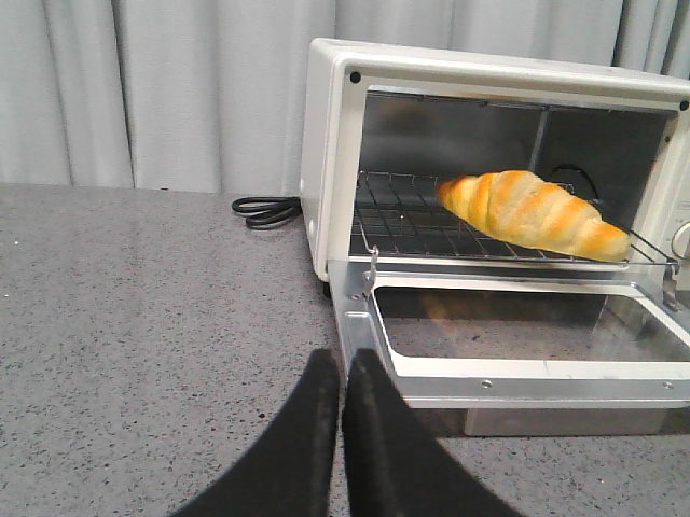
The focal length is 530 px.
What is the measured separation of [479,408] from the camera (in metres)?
0.315

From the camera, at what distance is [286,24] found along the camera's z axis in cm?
63.8

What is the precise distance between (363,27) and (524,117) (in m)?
0.229

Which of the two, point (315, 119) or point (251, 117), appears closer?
point (315, 119)

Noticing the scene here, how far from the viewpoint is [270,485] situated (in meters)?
0.065

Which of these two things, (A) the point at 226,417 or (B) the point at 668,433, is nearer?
(A) the point at 226,417

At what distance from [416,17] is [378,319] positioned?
44.9cm

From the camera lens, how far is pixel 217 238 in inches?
21.94

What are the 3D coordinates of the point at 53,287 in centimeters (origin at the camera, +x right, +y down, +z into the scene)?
(-23.9, 4.1, 43.9)

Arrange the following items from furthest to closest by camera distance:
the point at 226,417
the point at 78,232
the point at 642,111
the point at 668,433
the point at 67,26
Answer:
the point at 67,26 → the point at 78,232 → the point at 642,111 → the point at 668,433 → the point at 226,417

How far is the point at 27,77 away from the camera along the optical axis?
609 mm

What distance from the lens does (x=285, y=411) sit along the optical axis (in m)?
0.084

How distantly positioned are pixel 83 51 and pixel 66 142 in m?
0.114

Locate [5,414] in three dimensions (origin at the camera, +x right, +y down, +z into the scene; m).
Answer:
(-0.195, 0.102, 0.307)

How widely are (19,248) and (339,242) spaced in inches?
11.89

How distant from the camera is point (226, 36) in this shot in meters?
0.637

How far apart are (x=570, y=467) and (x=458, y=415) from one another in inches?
2.72

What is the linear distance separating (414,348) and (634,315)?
0.190 m

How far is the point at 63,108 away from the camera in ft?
2.072

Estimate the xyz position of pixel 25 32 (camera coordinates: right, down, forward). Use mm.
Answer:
(-353, -225, 591)

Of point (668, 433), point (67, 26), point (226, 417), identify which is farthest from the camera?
point (67, 26)

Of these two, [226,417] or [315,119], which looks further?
[315,119]

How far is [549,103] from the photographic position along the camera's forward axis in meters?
0.416
